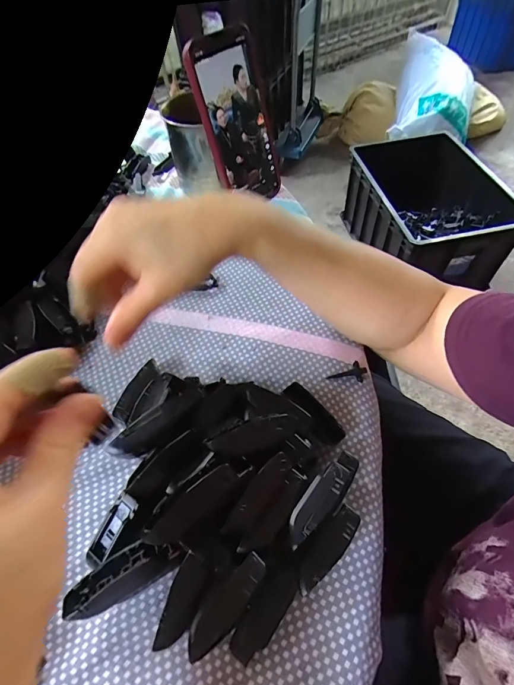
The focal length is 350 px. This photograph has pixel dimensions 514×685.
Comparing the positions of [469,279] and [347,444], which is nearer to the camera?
[347,444]

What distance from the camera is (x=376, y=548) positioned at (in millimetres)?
224

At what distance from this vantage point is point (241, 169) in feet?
1.292

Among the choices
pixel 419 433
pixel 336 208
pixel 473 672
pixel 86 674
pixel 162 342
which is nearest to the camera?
pixel 86 674

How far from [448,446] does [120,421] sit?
374 millimetres

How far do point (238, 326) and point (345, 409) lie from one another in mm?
120

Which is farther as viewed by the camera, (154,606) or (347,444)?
(347,444)

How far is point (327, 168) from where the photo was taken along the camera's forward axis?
2.270 metres

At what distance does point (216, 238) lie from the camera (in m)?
0.206

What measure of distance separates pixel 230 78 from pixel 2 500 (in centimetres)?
39.4

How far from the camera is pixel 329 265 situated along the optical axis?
24.8 centimetres

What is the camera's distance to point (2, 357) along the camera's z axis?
0.893ft

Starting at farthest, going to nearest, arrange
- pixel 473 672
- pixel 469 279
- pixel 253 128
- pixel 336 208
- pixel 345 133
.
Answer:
pixel 345 133 → pixel 336 208 → pixel 469 279 → pixel 253 128 → pixel 473 672

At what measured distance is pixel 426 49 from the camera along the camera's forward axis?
1.852 m

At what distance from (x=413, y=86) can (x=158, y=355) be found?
8.434ft

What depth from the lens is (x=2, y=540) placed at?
0.116 meters

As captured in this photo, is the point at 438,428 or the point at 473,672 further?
the point at 438,428

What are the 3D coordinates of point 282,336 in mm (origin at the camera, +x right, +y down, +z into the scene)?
(23, -5, 316)

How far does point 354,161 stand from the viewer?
54.83 inches

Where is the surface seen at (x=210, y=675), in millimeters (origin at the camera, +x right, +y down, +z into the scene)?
(-26, 183, 193)

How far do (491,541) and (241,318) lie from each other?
26.0 cm

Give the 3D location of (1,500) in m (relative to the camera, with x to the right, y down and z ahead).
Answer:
(-0.088, 0.055, 0.122)

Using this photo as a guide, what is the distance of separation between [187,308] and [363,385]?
0.177 m
